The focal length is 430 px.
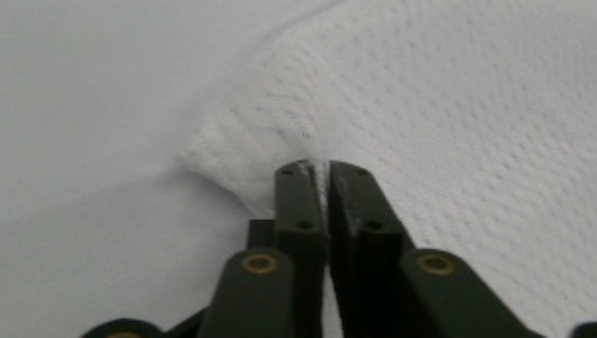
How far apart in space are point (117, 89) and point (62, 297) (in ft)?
0.193

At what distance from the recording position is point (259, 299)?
6.3 cm

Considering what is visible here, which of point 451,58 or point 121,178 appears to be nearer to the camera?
point 121,178

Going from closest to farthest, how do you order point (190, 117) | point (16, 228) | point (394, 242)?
point (394, 242), point (16, 228), point (190, 117)

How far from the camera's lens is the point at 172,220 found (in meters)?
0.116

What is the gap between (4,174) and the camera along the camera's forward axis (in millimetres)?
105

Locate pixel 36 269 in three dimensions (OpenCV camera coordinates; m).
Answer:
(-0.065, 0.025, 0.102)

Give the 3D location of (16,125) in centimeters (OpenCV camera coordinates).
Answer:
(-7.4, -1.2, 11.0)

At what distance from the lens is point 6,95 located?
0.111 meters

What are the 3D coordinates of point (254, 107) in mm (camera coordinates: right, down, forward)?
(-12, -17, 119)

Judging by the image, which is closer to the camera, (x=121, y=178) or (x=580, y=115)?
(x=121, y=178)

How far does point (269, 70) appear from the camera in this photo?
0.434ft

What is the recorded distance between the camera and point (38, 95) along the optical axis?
4.49 inches

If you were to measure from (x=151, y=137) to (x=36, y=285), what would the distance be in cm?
4.9

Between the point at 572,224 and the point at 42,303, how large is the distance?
0.590ft

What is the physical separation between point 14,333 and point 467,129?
15.8 cm

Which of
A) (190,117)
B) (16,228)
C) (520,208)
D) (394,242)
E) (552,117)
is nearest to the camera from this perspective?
(394,242)

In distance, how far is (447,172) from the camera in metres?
0.152

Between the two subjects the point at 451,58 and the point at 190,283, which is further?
the point at 451,58

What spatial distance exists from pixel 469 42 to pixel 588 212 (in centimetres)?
8.2

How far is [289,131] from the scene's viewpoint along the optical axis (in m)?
0.118

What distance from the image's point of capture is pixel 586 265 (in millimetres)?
161

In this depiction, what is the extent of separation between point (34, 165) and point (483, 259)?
13.6cm
